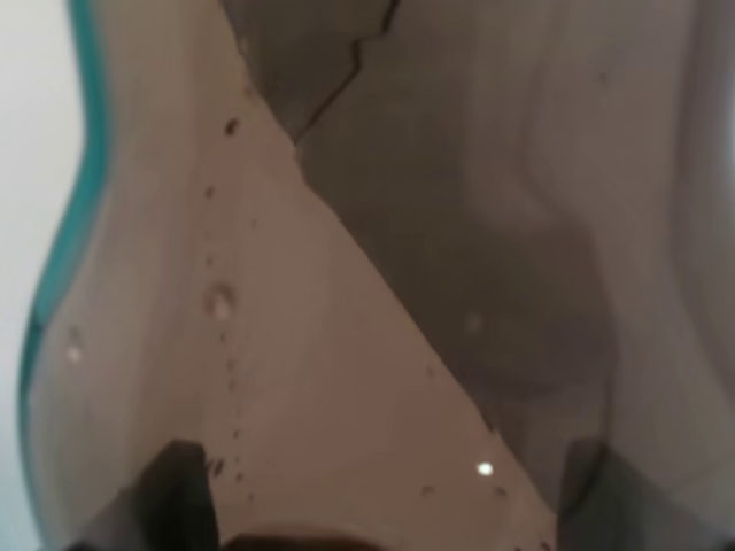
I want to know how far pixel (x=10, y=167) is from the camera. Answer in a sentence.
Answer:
I'd estimate 27.3 cm.
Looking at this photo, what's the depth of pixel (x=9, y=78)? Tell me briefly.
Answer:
Close to 28.3 cm.
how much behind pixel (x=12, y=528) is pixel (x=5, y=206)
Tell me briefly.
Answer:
4.2 cm farther.
